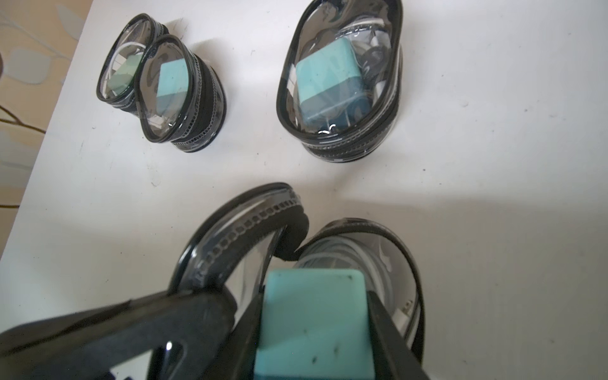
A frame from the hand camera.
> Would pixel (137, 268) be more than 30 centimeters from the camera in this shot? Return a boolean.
False
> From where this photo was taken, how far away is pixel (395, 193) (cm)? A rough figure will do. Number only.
13
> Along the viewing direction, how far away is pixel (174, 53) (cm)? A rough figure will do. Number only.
19
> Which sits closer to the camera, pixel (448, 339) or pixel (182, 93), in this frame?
pixel (448, 339)
